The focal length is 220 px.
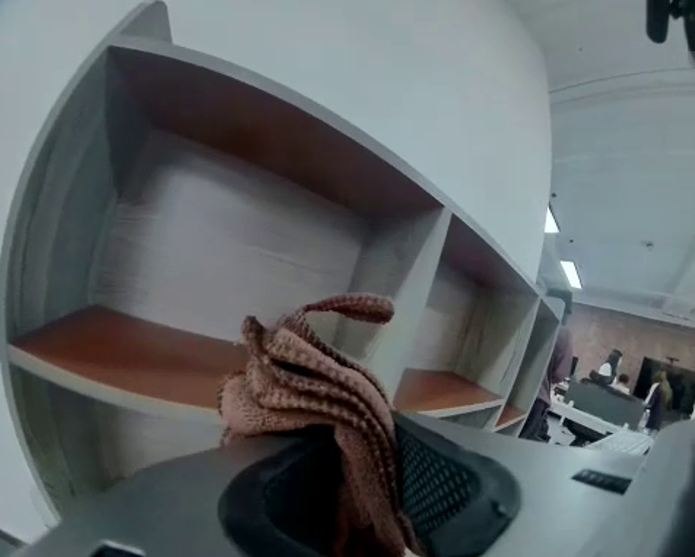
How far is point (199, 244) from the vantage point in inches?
8.59

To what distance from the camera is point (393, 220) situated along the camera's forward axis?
25.8 cm

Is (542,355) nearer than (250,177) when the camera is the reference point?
No

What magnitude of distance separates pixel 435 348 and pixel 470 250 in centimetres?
21.2

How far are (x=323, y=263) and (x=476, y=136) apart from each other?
1.525ft

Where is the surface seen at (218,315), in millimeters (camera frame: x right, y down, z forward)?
(-145, 38, 229)

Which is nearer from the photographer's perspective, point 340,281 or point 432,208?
point 432,208

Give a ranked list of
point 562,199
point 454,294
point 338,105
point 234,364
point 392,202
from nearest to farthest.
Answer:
point 234,364, point 392,202, point 338,105, point 454,294, point 562,199

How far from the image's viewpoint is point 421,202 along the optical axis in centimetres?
20.4

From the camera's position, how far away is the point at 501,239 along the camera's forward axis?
18.87 inches

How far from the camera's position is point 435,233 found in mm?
194

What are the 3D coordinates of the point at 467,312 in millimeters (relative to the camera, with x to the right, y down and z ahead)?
(260, 70, 430)

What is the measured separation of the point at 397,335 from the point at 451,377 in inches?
10.97

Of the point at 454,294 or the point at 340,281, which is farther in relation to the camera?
the point at 454,294

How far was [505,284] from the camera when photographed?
35.3 centimetres

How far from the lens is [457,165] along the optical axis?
1.280ft

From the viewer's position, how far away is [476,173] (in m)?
0.417

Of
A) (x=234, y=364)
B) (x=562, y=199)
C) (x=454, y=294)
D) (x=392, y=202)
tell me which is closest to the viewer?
(x=234, y=364)

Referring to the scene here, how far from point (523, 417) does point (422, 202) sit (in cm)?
60.7

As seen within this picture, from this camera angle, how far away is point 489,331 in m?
0.392

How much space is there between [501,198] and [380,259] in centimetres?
44.3

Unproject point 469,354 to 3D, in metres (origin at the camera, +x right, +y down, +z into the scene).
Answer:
(0.262, 0.161, 0.412)

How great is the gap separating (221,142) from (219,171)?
0.033 m
